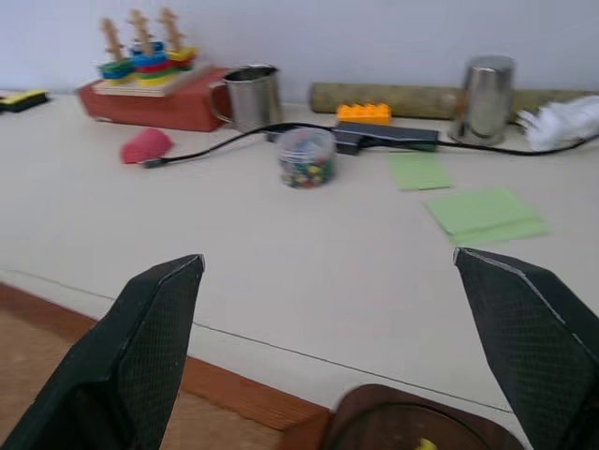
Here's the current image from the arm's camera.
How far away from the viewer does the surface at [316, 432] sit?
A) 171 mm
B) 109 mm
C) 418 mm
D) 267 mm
A) 171 mm
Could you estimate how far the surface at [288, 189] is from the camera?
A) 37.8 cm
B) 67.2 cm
A) 37.8 cm
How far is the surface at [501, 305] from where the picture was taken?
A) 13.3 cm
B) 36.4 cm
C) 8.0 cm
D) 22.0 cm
C) 8.0 cm
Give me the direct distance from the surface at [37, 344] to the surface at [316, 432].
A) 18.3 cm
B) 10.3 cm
A) 18.3 cm
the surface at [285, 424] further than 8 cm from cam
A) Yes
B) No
A) Yes
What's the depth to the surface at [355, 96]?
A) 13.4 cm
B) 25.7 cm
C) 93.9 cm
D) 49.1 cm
D) 49.1 cm
